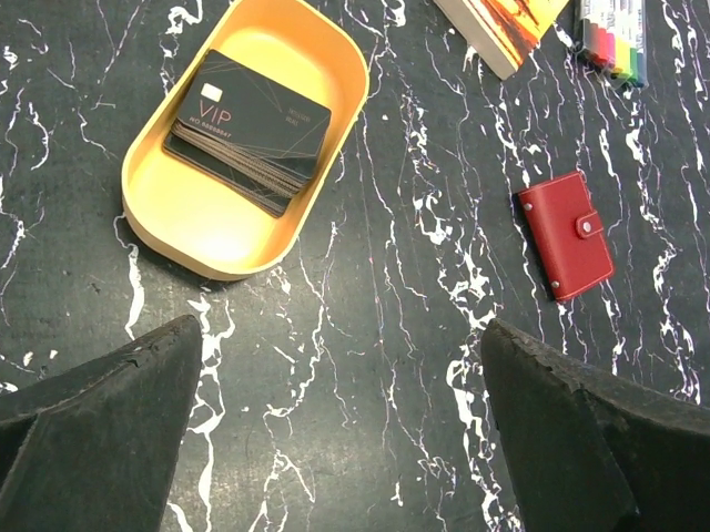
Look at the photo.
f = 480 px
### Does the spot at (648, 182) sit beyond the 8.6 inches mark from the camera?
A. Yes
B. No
A

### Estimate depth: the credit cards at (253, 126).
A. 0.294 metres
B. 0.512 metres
A

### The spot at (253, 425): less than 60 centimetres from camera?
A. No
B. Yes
B

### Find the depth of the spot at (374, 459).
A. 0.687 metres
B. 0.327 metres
B

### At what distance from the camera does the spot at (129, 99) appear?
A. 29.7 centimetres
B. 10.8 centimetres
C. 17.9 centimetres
A

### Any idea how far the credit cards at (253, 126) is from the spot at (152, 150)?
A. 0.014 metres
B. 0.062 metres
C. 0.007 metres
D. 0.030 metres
B

